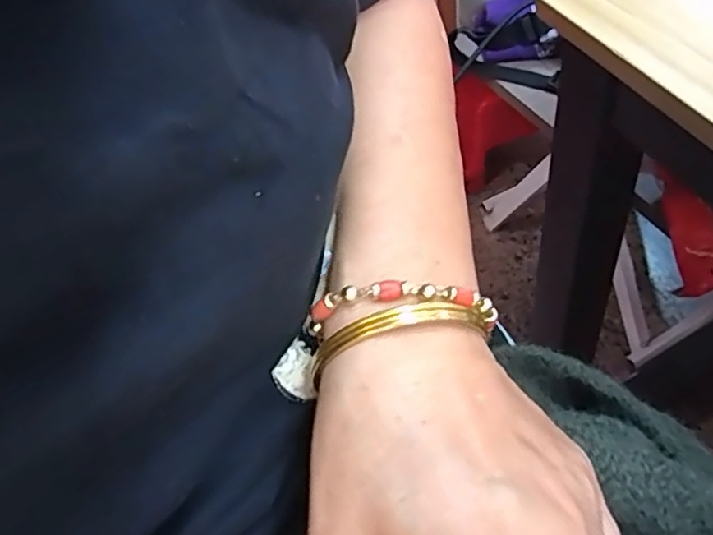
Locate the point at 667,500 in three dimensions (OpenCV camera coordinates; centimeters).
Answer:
(12.0, 8.8, 24.0)

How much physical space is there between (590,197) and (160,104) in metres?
0.375

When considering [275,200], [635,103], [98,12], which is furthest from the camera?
[635,103]

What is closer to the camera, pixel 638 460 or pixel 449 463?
pixel 449 463

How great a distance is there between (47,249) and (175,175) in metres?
0.027

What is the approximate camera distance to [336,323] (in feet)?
0.697

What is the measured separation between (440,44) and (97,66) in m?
0.207

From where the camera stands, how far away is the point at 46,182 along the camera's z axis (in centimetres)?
13.2

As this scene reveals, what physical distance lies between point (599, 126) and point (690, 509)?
24.1 cm

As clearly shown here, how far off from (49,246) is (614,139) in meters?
0.352

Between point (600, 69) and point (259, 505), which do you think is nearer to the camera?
point (259, 505)

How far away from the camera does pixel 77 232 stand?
137mm

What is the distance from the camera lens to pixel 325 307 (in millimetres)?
211

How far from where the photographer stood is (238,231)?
16.1 centimetres

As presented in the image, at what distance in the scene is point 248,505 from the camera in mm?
221

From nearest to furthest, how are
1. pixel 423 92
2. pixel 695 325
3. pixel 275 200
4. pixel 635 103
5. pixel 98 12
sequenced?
1. pixel 98 12
2. pixel 275 200
3. pixel 423 92
4. pixel 635 103
5. pixel 695 325

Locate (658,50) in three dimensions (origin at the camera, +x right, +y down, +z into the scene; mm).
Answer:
(171, -122, 318)

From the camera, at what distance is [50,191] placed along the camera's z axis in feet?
0.437

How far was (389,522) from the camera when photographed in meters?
0.171

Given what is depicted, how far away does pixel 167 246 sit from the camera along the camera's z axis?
0.487 ft

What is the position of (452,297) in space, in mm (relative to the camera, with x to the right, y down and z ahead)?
(32, 9, 207)

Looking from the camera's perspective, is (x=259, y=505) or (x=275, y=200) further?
(x=259, y=505)

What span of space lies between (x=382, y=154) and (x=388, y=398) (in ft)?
0.311
